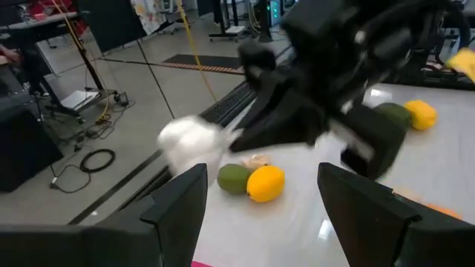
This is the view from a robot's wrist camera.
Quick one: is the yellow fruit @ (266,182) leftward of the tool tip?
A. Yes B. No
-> B.
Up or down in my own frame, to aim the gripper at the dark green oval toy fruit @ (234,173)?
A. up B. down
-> B.
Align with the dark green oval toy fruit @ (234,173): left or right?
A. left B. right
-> A.
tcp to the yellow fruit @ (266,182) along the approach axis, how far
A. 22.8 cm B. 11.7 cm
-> A.
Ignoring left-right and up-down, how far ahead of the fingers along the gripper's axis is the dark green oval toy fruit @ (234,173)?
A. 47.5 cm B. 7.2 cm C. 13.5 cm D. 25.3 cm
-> D.
